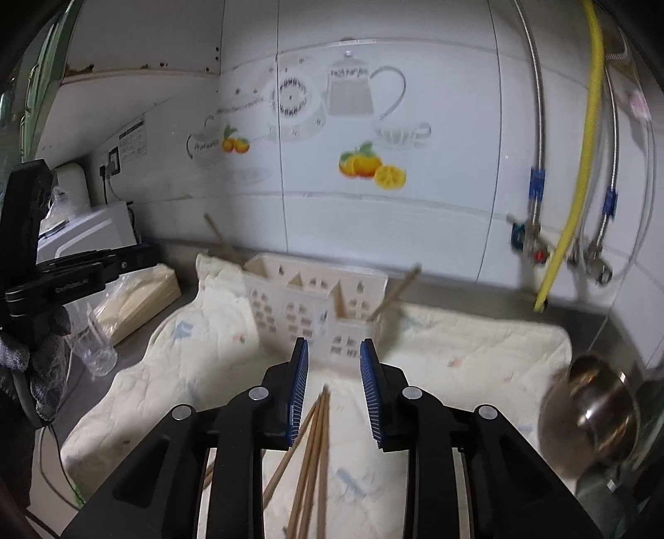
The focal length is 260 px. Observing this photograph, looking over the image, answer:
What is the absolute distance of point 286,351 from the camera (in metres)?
0.378

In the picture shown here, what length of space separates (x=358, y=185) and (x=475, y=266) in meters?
0.220

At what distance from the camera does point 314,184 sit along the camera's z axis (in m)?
0.383

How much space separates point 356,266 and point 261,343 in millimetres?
203

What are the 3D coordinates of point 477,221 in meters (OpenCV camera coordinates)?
(0.212, -0.088, 0.321)

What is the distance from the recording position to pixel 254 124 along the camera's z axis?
1.176 ft

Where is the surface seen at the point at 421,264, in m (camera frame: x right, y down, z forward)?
(0.142, -0.027, 0.388)

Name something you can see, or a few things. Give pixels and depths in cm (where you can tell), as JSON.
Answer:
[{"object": "steel ladle bowl", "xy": [589, 411]}, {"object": "cloth", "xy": [457, 357], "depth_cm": 36.5}, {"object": "yellow hose", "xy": [585, 171]}, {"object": "small glass", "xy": [98, 344]}]

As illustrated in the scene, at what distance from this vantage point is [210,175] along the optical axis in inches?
17.24

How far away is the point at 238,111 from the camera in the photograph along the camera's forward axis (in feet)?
1.157

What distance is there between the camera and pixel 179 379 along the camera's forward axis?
33.6 cm

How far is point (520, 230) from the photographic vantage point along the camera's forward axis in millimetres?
289

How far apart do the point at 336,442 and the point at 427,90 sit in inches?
18.44

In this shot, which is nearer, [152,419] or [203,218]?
[152,419]

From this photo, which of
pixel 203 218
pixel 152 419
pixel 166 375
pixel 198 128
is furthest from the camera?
pixel 203 218

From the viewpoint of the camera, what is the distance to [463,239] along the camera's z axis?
1.122 feet

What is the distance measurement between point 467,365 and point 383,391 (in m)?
0.347

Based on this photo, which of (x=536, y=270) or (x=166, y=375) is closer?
(x=536, y=270)
